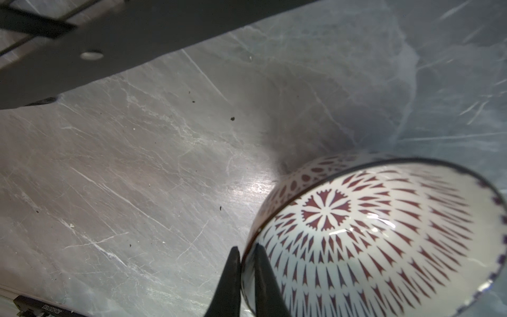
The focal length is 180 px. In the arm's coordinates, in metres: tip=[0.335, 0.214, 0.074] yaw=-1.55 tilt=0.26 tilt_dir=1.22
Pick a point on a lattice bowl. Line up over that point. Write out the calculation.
Lattice bowl: pixel (384, 233)
Spot straight below the gripper: (245, 255)
Offset right in the image ≈ 0.086 m
Offset up in the image ≈ -0.010 m (measured parallel to the ground, though from here the point appears above the landing spot)
Image right, in the arm's axes = (cos(yaw), sin(yaw)) = (cos(-1.55), sin(-1.55)) = (0.021, -1.000)
Image up, in the arm's axes = (-sin(yaw), cos(yaw)) = (1.000, 0.021)
Move = offset right × image right + offset up × image up = 0.086 × (0.021, -1.000) + (-0.010) × (1.000, 0.021) = (-0.008, -0.086) m
New position = tip + move = (0.335, 0.214) + (-0.008, -0.086) = (0.327, 0.128) m
Distance to move = √((-0.008)² + (-0.086)²) = 0.086 m
Lined up before the move (within 0.02 m)? 0.086 ≥ 0.02, so no
